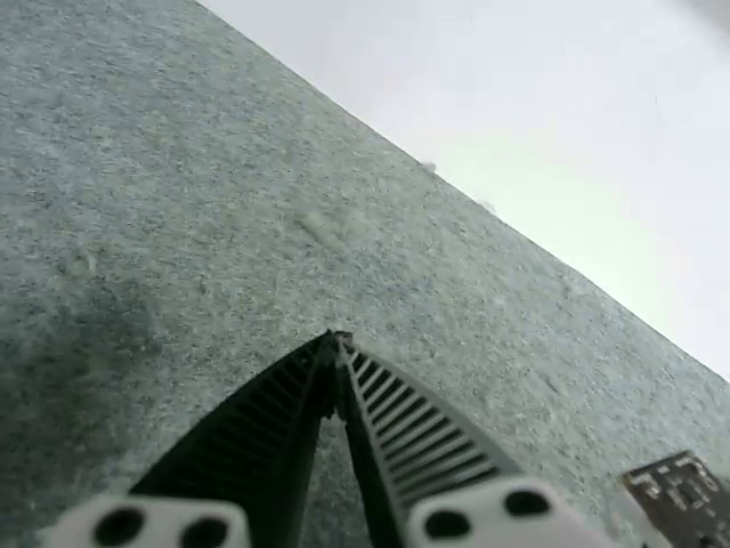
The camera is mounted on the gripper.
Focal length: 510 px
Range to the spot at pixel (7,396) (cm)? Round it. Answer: 18
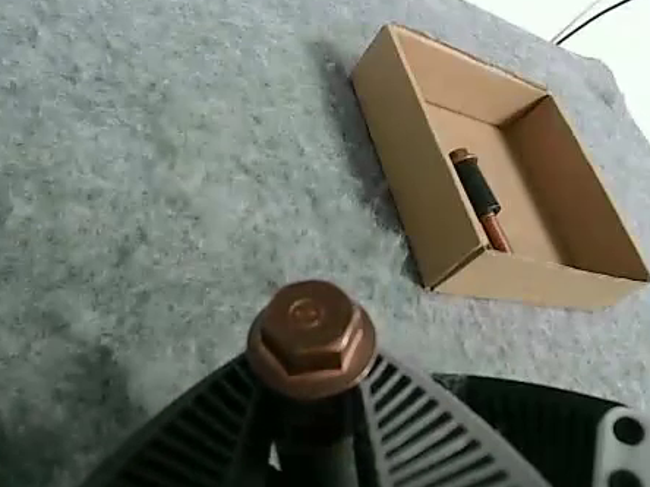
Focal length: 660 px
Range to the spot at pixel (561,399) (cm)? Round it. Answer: 13
